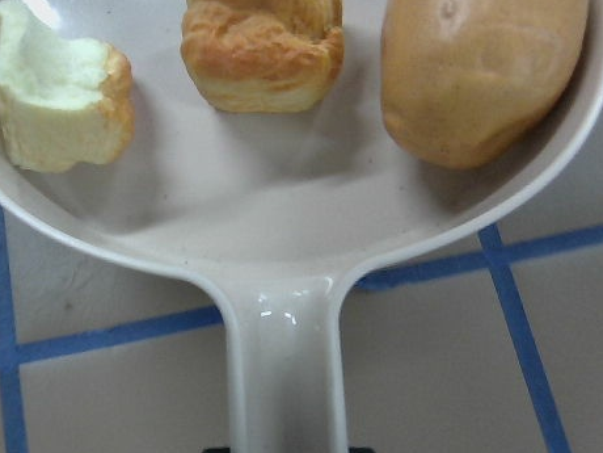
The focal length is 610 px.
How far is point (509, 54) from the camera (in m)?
0.181
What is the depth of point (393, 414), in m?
0.311
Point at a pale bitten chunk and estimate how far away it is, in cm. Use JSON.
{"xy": [62, 83], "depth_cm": 21.2}
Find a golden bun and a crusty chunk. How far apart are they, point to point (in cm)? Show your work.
Golden bun: at (483, 53), depth: about 18.3 cm
Crusty chunk: at (262, 25), depth: about 21.8 cm
Offset in the image plane: about 6.9 cm
Depth offset = 21.8 - 18.3 = 3.5 cm
Distance = sqrt(offset in the image plane^2 + depth offset^2) = sqrt(6.9^2 + 3.5^2) = 7.7 cm
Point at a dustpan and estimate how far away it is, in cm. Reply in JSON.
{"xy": [254, 201], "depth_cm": 22.6}
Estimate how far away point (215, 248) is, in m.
0.220
